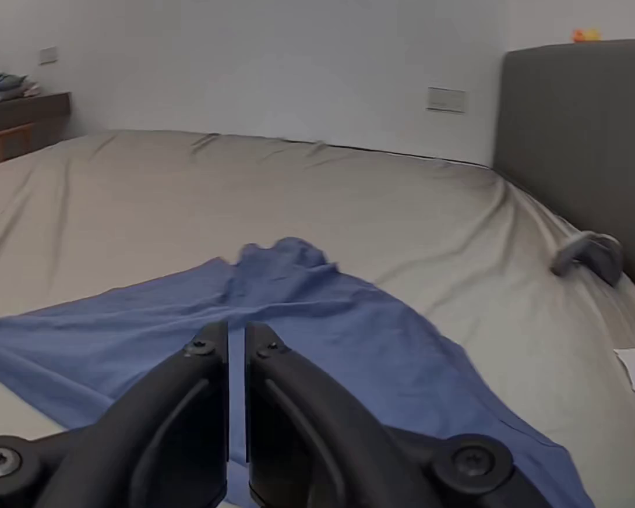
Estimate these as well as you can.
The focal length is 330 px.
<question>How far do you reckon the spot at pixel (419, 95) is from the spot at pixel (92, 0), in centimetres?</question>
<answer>approximately 169.8 cm</answer>
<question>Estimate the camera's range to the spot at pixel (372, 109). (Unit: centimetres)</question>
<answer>approximately 130.0 cm</answer>
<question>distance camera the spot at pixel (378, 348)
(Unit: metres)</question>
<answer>approximately 0.398 m</answer>
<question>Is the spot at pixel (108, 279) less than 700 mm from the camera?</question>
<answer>yes</answer>
